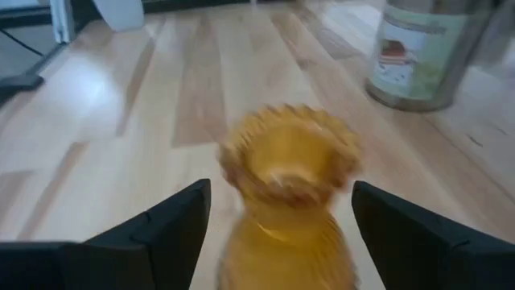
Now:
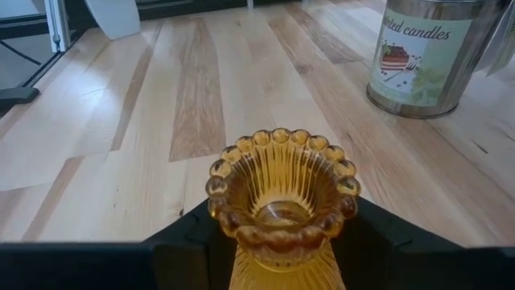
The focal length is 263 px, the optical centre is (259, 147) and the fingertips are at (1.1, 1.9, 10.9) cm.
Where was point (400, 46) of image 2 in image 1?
[398, 40]
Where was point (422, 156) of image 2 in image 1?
[417, 148]
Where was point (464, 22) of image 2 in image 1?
[460, 18]
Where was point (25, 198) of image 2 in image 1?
[30, 180]
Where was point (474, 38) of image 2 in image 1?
[469, 33]
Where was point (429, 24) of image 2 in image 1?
[426, 19]
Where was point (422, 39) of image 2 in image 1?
[419, 33]
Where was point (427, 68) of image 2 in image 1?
[424, 63]
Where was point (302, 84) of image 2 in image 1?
[303, 78]
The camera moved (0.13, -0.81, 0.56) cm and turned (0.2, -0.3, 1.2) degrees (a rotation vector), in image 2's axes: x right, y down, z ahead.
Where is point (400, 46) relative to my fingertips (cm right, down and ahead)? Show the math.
Match in image 1: (398, 40)
Lens distortion: small
With the camera's turn undone = (398, 40) rotated by (-0.2, 0.3, -1.2) degrees = (397, 38)
Disparity in y = 38 - 46 = -8 px, too small to triangulate
Estimated depth ≈ 19.2 cm
Right of the camera ≈ 10.4 cm
Down from the camera ≈ -7.5 cm
From the fingertips = (right, down, depth) - fingertips = (10.4, -7.5, 19.2) - (1.1, 1.9, 10.9) = (9.3, -9.4, 8.3) cm
If I closed now, would that point be between the fingertips? no
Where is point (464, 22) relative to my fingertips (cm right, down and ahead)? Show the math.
Match in image 1: (460, 18)
Lens distortion: small
With the camera's turn undone = (460, 18) rotated by (-0.2, 0.3, -1.2) degrees = (459, 14)
Disparity in y = 14 - 22 = -8 px, too small to triangulate
Estimated depth ≈ 16.7 cm
Right of the camera ≈ 13.2 cm
Down from the camera ≈ -8.0 cm
From the fingertips = (right, down, depth) - fingertips = (13.2, -8.0, 16.7) - (1.1, 1.9, 10.9) = (12.1, -9.9, 5.8) cm
If I closed now, would that point be between the fingertips? no
